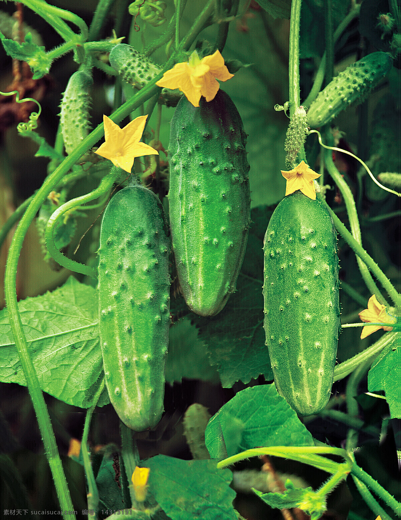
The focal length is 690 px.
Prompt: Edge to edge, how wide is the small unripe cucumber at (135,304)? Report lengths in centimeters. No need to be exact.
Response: 3

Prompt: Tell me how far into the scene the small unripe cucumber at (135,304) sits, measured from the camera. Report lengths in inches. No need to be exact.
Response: 12

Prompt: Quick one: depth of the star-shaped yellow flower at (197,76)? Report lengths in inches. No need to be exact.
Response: 12

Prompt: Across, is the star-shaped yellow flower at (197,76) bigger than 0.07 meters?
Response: no

